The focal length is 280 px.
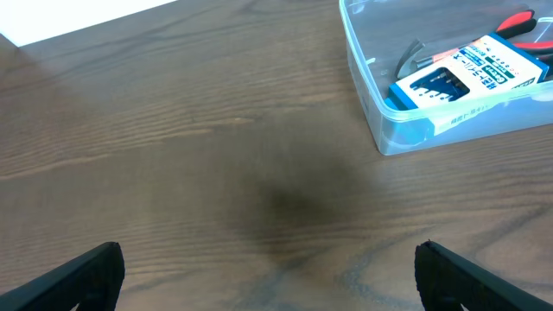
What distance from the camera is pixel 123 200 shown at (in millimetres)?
368

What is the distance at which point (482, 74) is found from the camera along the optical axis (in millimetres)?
291

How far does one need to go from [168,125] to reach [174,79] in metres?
0.091

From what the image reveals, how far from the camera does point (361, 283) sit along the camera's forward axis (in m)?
0.268

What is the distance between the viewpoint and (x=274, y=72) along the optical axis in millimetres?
419

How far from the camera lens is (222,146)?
376 mm

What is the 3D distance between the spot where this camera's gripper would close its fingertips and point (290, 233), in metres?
0.216

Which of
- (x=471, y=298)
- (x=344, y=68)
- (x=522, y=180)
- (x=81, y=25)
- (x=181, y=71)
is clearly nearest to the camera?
(x=471, y=298)

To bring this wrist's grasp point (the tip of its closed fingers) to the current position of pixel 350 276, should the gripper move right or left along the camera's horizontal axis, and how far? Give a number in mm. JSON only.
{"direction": "right", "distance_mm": 71}

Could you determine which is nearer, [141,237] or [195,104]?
[141,237]

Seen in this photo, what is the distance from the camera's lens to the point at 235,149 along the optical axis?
370 mm

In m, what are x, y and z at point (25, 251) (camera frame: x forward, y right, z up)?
(0.362, -0.330, -0.125)

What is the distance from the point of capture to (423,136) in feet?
0.901

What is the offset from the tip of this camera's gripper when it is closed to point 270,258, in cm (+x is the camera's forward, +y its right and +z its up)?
(20.1, -0.8, -7.5)

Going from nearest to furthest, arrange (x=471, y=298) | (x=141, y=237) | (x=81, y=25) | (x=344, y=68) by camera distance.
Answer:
(x=471, y=298) < (x=141, y=237) < (x=344, y=68) < (x=81, y=25)

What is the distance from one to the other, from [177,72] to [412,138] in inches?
14.76

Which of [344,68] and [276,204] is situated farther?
[344,68]

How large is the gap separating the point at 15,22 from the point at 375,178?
763 mm

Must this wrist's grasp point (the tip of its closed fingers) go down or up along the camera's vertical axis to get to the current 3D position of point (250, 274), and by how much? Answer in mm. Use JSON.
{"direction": "down", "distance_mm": 90}

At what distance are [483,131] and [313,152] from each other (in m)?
0.178

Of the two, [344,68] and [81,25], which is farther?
[81,25]

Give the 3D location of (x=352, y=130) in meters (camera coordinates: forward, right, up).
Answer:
(0.347, 0.092, 0.032)

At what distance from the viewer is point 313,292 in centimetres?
27.3

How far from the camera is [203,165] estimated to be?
36.8cm

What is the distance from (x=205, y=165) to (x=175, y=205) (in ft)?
0.202

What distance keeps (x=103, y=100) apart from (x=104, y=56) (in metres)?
0.118

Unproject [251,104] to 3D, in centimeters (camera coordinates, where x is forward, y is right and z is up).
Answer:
(40.1, -3.9, 7.4)
